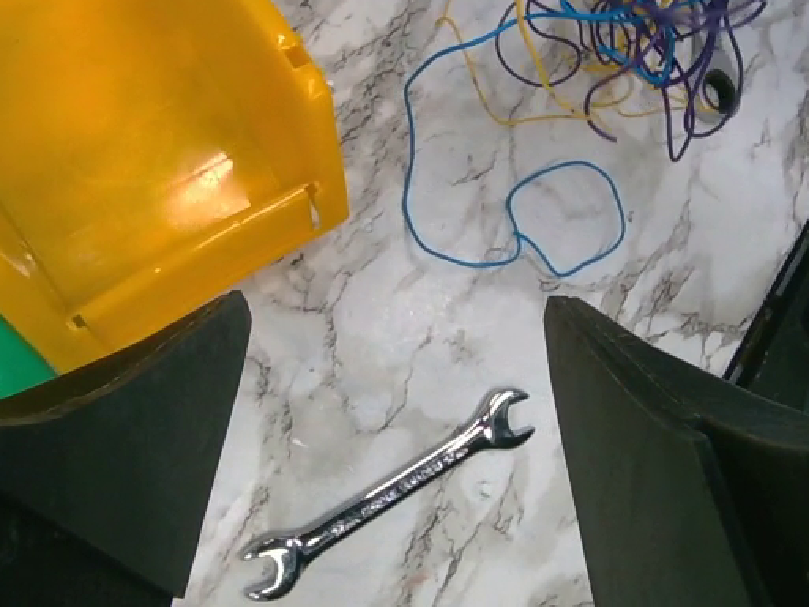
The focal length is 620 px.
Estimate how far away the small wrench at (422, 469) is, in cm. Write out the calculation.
True span ~ 12.2 cm
Edge pixels: (274, 564), (506, 416)
Span in pixels = sqrt((506 - 274)**2 + (564 - 416)**2) = 275 px
Depth = focal length * true span / span in pixels = 620 * 12.2 / 275 = 27.5 cm
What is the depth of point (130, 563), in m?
0.09
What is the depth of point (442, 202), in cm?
31.0
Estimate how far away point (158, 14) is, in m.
0.27
